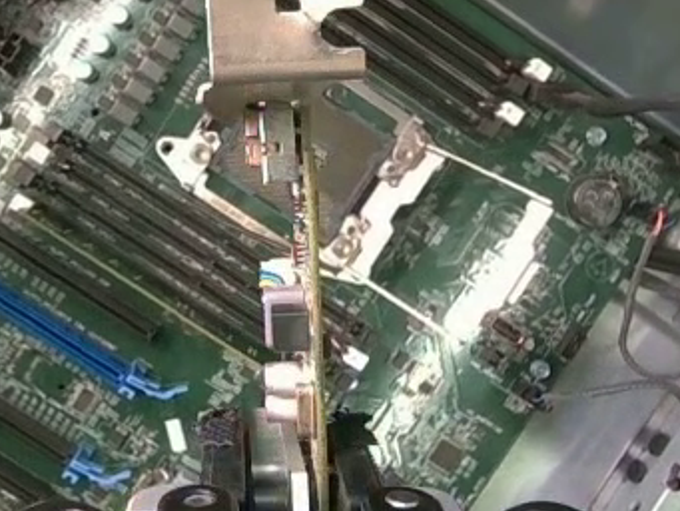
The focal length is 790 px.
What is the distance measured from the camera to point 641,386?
36.1 cm

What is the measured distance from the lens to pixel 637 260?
0.35 meters

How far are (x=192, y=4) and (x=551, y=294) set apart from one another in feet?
0.63

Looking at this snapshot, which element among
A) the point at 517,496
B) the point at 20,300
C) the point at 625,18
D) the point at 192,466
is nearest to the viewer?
the point at 625,18

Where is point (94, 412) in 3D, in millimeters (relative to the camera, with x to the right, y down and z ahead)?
(-102, 65, 320)

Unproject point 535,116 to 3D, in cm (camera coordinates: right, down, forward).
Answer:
(8.0, -5.8, 33.6)

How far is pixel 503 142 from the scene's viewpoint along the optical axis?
0.34m

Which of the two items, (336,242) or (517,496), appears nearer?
(336,242)

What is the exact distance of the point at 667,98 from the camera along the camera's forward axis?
0.28 m

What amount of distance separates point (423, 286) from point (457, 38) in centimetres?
10.3

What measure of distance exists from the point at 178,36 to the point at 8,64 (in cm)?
7.0

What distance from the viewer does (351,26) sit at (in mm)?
320

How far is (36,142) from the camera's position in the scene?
0.29m

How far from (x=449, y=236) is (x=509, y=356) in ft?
0.18

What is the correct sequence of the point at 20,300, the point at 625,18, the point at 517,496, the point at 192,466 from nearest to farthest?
the point at 625,18 < the point at 20,300 < the point at 192,466 < the point at 517,496

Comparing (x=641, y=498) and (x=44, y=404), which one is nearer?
(x=641, y=498)

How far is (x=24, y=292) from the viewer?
1.018 ft

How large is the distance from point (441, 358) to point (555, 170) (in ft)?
0.30

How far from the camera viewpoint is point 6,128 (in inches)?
11.94

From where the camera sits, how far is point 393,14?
322 millimetres

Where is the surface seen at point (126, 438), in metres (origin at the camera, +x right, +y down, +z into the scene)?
(-0.089, 0.076, 0.322)

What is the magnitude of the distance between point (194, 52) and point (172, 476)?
0.17 meters
